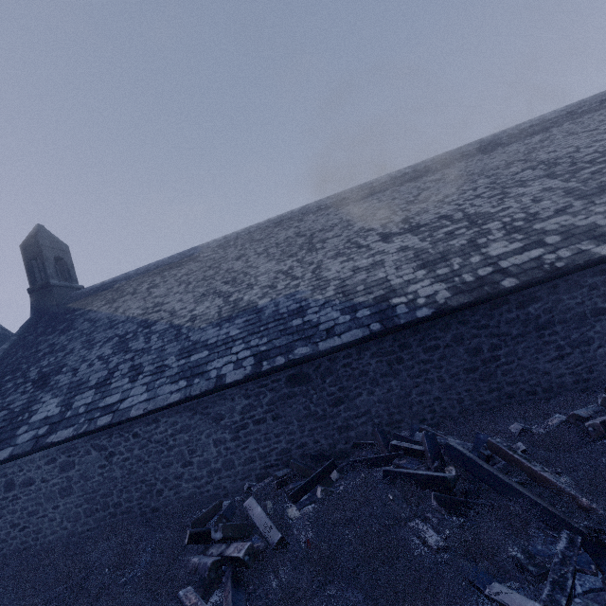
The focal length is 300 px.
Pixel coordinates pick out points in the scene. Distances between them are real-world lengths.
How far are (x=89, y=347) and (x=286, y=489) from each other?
878 cm

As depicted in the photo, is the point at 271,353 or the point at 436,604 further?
the point at 271,353

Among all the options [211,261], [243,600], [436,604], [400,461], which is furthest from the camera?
[211,261]

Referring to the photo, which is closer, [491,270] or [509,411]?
[509,411]

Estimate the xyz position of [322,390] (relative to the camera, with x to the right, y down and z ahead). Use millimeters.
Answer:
(473, 2135, 7387)

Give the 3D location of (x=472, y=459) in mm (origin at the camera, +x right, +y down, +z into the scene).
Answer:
(2708, 2511, 4855)

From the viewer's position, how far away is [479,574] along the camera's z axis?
3367 millimetres

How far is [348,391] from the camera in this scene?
288 inches

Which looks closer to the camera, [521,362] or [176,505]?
[521,362]

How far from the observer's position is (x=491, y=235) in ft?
27.7

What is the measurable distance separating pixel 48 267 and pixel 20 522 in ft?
37.3

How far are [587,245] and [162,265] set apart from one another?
1535 cm

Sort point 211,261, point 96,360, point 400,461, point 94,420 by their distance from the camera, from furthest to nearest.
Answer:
point 211,261 > point 96,360 > point 94,420 > point 400,461

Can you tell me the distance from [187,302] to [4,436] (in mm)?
6259

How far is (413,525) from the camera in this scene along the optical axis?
4.29m

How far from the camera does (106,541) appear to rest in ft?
23.0

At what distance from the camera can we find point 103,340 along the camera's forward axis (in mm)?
10898

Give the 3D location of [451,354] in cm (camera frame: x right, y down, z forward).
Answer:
(348, 121, 711)

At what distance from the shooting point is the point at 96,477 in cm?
789

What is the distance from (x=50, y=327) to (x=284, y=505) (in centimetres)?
1299

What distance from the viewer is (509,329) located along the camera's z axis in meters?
7.00

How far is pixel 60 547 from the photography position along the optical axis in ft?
24.8

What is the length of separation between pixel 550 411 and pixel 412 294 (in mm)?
3611
